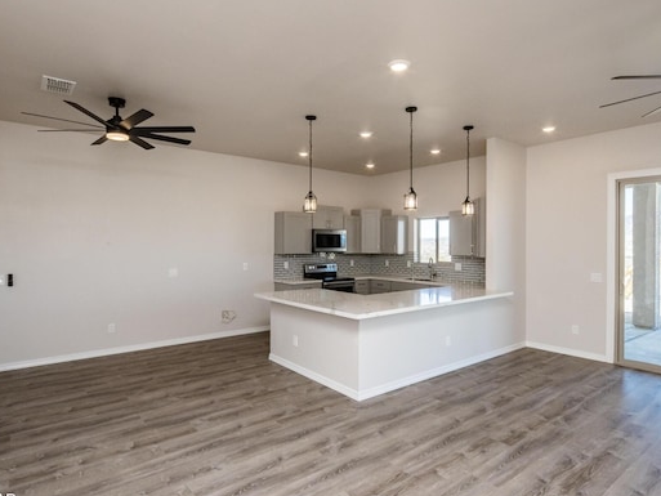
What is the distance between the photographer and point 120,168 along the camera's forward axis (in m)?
5.57

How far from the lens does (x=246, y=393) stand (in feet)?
13.4

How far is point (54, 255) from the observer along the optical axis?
511 cm

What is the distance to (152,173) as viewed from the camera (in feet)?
19.2

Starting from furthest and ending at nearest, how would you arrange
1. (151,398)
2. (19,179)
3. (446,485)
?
(19,179) > (151,398) > (446,485)

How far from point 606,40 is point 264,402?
3.99 metres

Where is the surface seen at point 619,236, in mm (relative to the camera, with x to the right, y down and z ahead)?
(3588, -144, 5011)

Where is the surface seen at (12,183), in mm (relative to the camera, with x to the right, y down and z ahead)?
(-3734, -756, 4843)

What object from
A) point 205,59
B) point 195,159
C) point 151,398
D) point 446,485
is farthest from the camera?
point 195,159

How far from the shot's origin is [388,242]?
7661mm

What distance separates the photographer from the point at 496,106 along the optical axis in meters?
4.18

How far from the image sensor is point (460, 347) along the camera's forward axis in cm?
490

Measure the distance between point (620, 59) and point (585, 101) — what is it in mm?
928

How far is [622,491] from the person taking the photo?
2458 mm

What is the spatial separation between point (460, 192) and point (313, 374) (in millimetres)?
4080

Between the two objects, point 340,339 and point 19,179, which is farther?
point 19,179

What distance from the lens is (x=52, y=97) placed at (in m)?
3.96

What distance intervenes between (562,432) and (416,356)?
60.2 inches

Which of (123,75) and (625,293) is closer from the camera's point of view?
(123,75)

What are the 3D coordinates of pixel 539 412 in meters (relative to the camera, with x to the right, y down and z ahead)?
(1.85, 1.46, 3.58)

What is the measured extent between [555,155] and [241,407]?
512 centimetres

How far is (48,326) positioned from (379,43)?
5016mm
